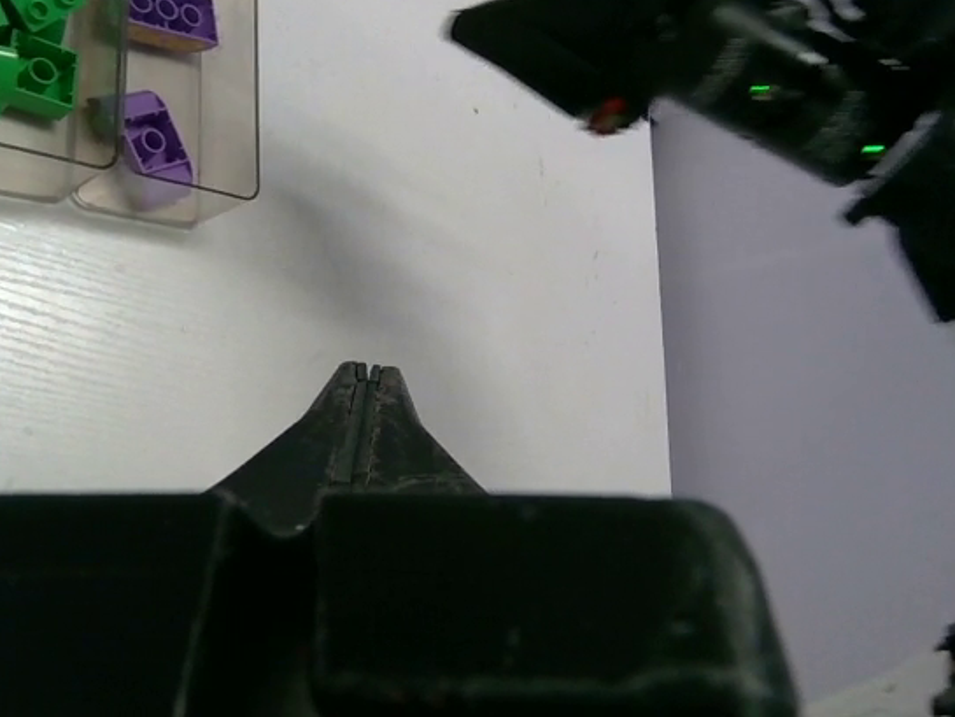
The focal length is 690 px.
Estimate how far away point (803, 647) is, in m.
0.736
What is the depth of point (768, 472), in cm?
80.3
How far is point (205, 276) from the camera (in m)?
0.414
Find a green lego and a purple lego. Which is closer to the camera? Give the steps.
Green lego: pixel (48, 78), depth ≈ 34.7 cm
Purple lego: pixel (172, 16), depth ≈ 39.8 cm
Comparison: 34.7 < 39.8
Closer: green lego
